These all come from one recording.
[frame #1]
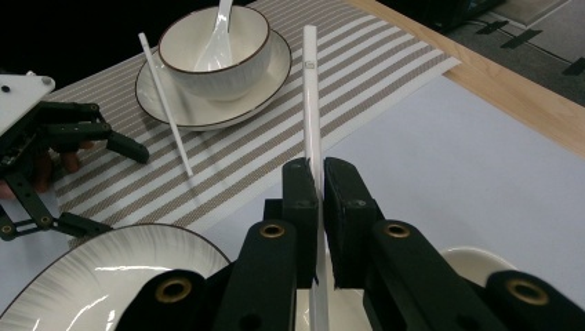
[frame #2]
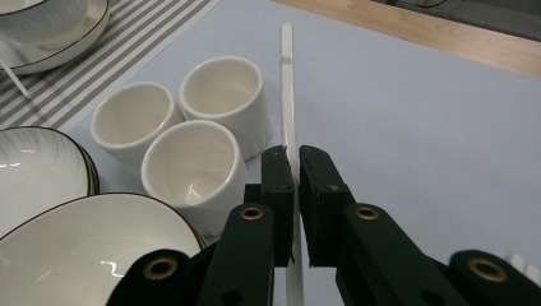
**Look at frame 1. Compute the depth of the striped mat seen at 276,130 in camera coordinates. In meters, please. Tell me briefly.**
Along the camera's viewing axis, the striped mat seen at 276,130 is 0.319 meters out.

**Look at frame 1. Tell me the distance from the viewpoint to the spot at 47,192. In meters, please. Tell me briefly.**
The spot at 47,192 is at a depth of 0.306 meters.

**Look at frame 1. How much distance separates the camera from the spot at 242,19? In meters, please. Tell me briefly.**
The camera is separated from the spot at 242,19 by 0.330 meters.

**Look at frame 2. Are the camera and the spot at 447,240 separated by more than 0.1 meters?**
yes

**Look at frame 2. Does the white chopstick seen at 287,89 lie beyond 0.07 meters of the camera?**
yes

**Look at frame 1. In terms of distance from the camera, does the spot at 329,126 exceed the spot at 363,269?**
yes

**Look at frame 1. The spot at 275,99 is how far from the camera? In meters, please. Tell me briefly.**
The spot at 275,99 lies at roughly 0.345 meters from the camera.

